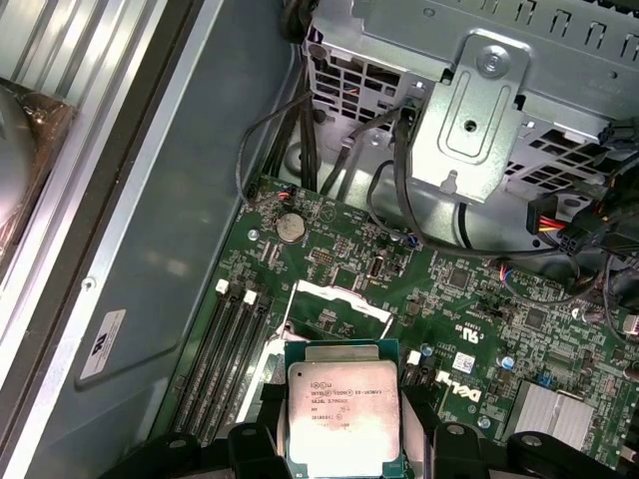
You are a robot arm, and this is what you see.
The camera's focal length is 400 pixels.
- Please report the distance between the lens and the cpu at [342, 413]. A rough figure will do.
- 146 mm
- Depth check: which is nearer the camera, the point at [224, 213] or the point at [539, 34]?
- the point at [539, 34]
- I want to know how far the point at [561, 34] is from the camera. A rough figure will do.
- 204 mm
